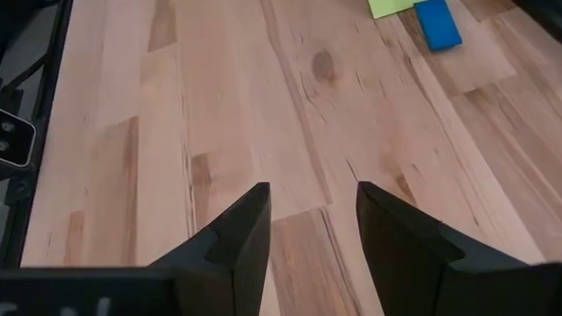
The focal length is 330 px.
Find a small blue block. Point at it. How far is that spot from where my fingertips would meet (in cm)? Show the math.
Where the fingertips would meet: pixel (317, 195), depth ≈ 10.9 cm
Small blue block: pixel (434, 14), depth ≈ 23.1 cm
Ahead = object depth − fingertip depth = 23.1 − 10.9 = 12.2 cm
Right of the fingertips ≈ 9.3 cm
Down from the fingertips ≈ -10.5 cm
Total distance = √(ahead² + right² + down²) = √(12.2² + 9.3² + (-10.5)²) = 18.6 cm
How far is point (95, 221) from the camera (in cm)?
23.5
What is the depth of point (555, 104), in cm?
18.7
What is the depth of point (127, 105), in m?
0.28
